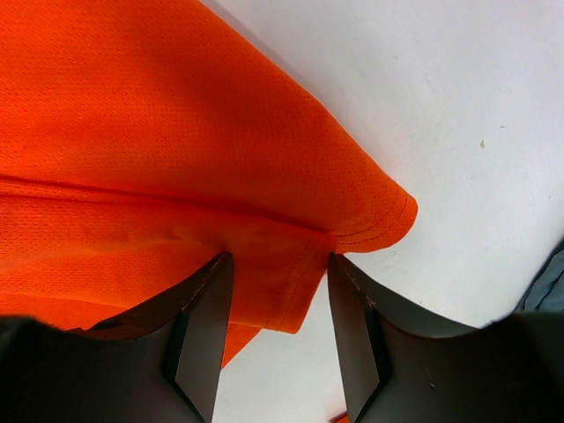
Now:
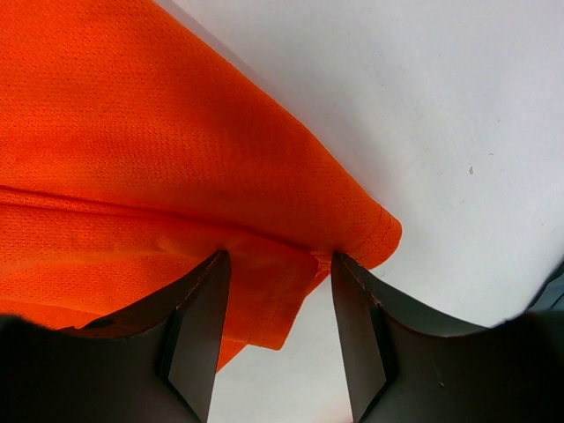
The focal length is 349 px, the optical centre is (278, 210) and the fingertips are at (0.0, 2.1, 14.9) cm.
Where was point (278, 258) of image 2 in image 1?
[293, 241]
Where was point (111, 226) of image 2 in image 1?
[125, 215]
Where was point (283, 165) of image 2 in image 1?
[297, 144]
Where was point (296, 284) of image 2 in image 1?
[312, 266]
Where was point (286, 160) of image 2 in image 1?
[300, 139]
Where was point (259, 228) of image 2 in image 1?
[277, 210]
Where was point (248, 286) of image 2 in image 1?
[265, 271]
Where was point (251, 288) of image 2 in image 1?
[270, 271]
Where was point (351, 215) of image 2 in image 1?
[366, 193]
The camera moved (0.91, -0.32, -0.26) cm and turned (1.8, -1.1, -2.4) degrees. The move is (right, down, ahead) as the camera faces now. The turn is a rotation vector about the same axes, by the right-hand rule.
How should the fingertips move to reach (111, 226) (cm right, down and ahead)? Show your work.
Same point in image 1: (125, 215)
Lens distortion: small
With the camera's turn undone = (125, 215) rotated by (-1.8, 1.1, 2.4) degrees = (133, 220)
Disparity in x = 133 − 111 = 22 px
Pixels from centre = 133 − 278 = -145 px
Depth = (focal length × move right − pixels from centre × move ahead) / disparity = (349 × 0.91 − (-145) × (-0.26)) / 22 = (317.59 − 37.7) / 22 = 279.89 / 22 = 12.7 cm
Right of the camera = (x − centre x) × depth / focal length = (111 − 278) × 12.7 / 349 = -6.1 cm
Down from the camera = (y − centre y) × depth / focal length = (226 − 210) × 12.7 / 349 = 0.6 cm
Offset = (right, down, depth) − fingertips = (-6.1, 0.6, 12.7) − (0.0, 2.1, 14.9) = (-6.1, -1.5, -2.2) cm
Would the fingertips close on that exact spot? no
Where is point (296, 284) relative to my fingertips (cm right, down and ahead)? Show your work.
Same point in image 1: (312, 266)
Lens distortion: small
With the camera's turn undone = (312, 266) rotated by (-1.8, 1.1, 2.4) degrees = (316, 279)
Disparity in x = 316 − 296 = 20 px
Pixels from centre = 316 − 278 = 38 px
Depth = (focal length × move right − pixels from centre × move ahead) / disparity = (349 × 0.91 − 38 × (-0.26)) / 20 = (317.59 − (-9.88)) / 20 = 327.47 / 20 = 16.4 cm
Right of the camera = (x − centre x) × depth / focal length = (296 − 278) × 16.4 / 349 = 0.8 cm
Down from the camera = (y − centre y) × depth / focal length = (284 − 210) × 16.4 / 349 = 3.5 cm
Offset = (right, down, depth) − fingertips = (0.8, 3.5, 16.4) − (0.0, 2.1, 14.9) = (0.8, 1.4, 1.5) cm
Would the fingertips close on that exact spot? no
